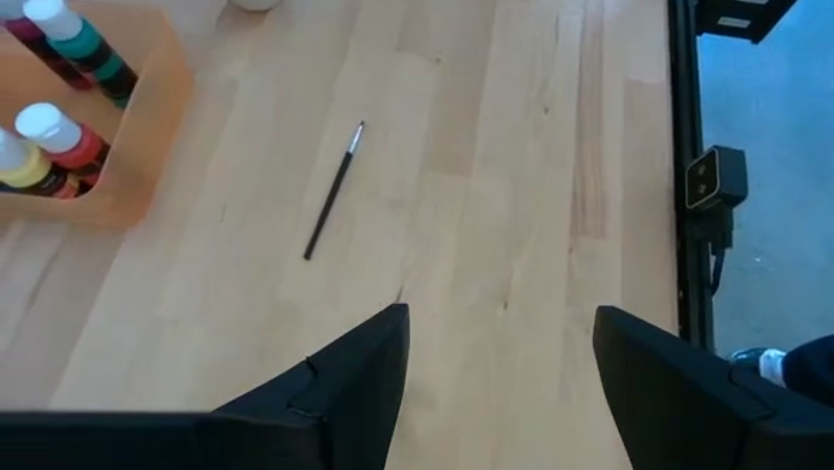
Query: If the camera rolled a half turn around its lens axis, which side of the image would the orange tray @ <136, 128> be on, left or right?
Result: right
Query: To slide the orange tray @ <136, 128> to the nearest side edge of the photo, which way should it move, right or left?
Result: left
